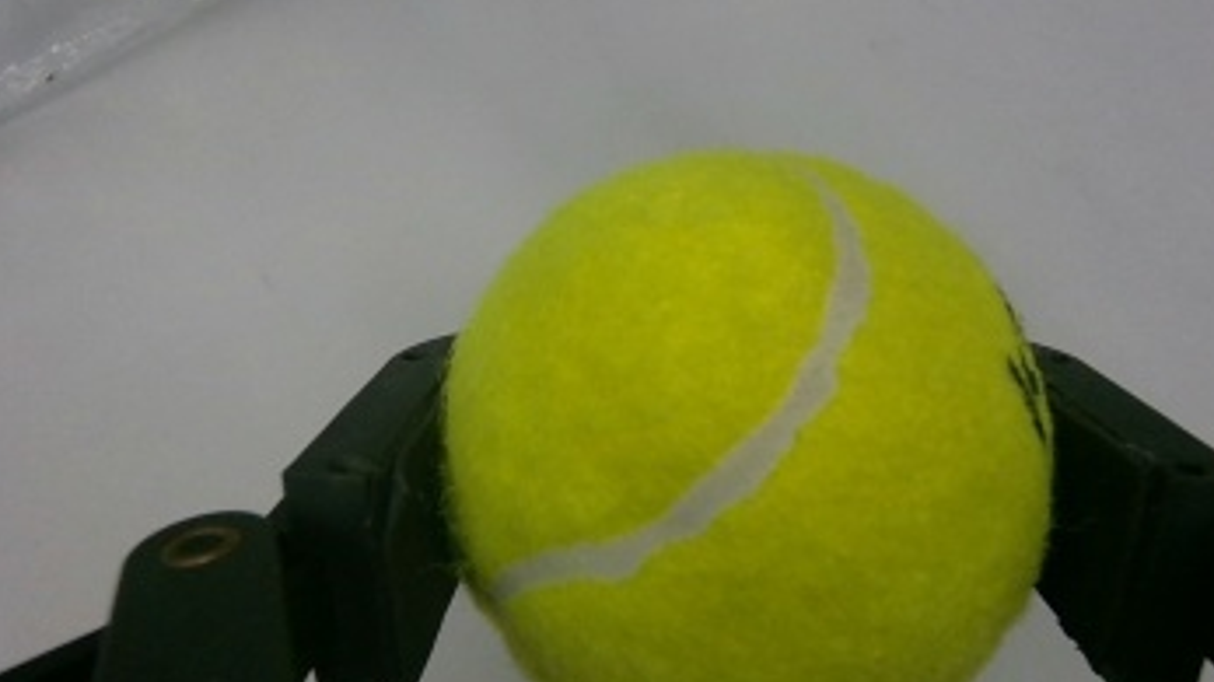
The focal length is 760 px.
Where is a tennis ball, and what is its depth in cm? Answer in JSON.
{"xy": [750, 421], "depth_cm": 6.0}
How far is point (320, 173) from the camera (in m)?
0.181
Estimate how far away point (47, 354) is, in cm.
16.5
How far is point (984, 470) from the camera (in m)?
0.065
